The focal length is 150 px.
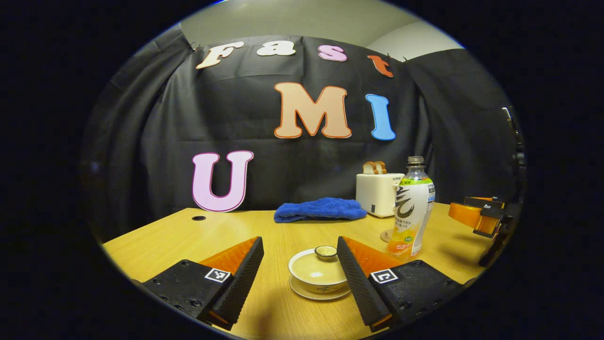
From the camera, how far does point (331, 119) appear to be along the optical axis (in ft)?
2.136

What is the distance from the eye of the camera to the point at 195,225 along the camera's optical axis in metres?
0.350

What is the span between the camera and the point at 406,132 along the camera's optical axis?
2.283 feet

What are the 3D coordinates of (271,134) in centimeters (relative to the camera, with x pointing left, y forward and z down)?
(13.2, 62.3, -18.3)

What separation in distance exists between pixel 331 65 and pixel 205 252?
106.6cm

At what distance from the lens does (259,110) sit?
1.989 ft

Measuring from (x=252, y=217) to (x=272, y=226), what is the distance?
129 mm

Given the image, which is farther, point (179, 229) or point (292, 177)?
point (292, 177)

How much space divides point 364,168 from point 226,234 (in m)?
0.540

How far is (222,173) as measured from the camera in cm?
57.7

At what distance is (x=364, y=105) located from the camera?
675 mm

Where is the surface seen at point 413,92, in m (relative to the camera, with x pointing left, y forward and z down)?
(-0.763, 0.683, -0.613)

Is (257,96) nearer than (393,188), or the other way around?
(393,188)

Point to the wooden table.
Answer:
(165, 241)

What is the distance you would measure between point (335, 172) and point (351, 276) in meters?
0.607

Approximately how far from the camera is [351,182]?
0.670 metres

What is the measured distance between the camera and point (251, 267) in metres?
0.091

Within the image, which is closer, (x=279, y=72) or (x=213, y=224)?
(x=213, y=224)
